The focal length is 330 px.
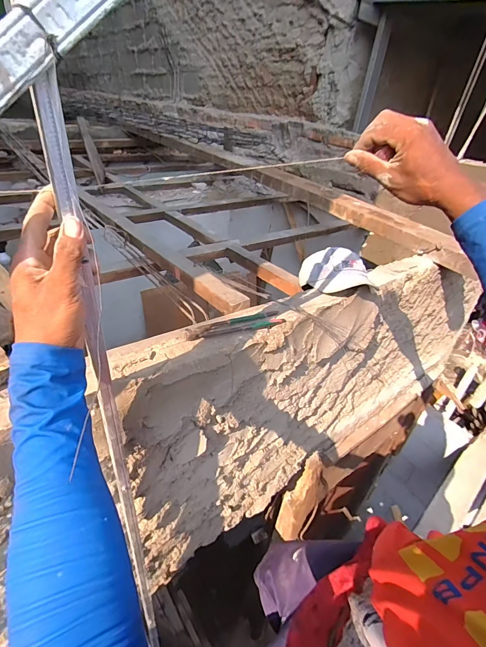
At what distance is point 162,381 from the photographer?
1.772 ft

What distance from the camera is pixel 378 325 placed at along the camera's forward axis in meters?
1.022

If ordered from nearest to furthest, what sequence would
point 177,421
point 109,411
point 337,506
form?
point 109,411
point 177,421
point 337,506

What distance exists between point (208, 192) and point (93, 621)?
2093 mm

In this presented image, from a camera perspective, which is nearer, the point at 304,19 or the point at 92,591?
the point at 92,591

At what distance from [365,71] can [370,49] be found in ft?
0.312

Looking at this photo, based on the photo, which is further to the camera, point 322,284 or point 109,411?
point 322,284

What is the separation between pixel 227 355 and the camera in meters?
0.614

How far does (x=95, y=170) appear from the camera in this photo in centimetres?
187.5

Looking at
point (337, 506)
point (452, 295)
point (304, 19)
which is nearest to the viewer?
point (452, 295)

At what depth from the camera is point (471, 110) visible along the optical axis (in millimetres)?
1442

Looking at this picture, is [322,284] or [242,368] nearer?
[242,368]

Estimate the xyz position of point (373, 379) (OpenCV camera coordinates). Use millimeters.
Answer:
(488, 210, 1245)

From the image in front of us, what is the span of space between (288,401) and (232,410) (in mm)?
199

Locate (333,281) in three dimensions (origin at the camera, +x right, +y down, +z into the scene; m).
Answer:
(0.226, -0.103, 0.827)

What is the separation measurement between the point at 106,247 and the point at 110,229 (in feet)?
0.366

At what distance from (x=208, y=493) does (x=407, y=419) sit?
144.7 centimetres

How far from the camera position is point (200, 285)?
0.867 m

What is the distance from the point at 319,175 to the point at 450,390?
1.408 m

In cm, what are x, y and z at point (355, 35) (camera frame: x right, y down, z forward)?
(59.8, -153.2, 177.7)

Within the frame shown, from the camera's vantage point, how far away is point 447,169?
1.211 ft

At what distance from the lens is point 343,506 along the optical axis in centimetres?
245.0

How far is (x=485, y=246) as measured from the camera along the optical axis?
369 millimetres
